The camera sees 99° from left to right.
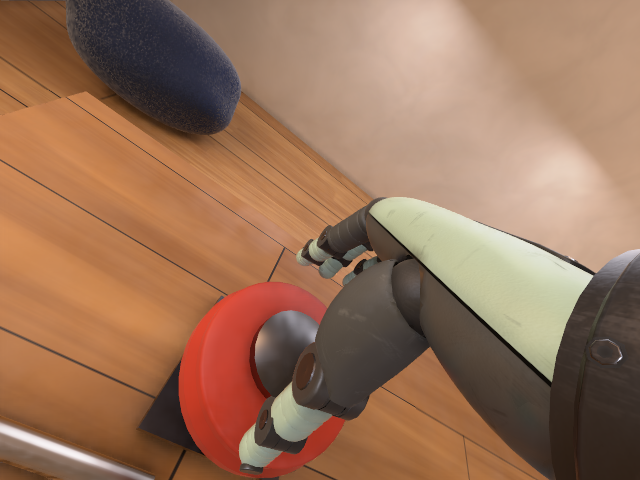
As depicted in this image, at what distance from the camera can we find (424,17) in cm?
146.7

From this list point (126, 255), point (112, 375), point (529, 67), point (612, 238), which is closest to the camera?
point (112, 375)

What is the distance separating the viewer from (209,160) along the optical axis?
1397mm

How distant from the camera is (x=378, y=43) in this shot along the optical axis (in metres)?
1.585

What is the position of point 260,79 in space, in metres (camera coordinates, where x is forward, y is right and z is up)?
(1.860, -0.405, 1.094)

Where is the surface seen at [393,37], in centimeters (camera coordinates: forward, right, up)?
(155.1, 41.8, 115.1)

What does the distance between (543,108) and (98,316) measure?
86.42 inches

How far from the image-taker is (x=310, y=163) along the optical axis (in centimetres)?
196.6

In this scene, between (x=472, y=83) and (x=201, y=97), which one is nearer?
(x=201, y=97)

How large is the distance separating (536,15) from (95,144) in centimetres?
198.9

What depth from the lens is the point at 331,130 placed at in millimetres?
1970

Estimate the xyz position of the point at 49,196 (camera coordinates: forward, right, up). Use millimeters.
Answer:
(230, -228, 37)

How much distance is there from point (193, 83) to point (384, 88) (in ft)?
3.732

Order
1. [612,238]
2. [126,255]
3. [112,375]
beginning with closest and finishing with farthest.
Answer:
[112,375], [126,255], [612,238]

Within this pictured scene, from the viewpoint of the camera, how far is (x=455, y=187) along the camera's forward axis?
202.8cm

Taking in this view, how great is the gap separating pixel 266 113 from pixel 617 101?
2.087 m

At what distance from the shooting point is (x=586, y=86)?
1.494m

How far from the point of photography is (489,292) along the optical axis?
0.177 ft

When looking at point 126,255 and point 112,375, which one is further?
point 126,255

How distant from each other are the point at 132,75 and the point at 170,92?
0.145 meters

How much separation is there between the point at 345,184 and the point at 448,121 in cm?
79.5

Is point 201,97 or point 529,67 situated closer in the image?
point 201,97

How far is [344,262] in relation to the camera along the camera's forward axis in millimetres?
201
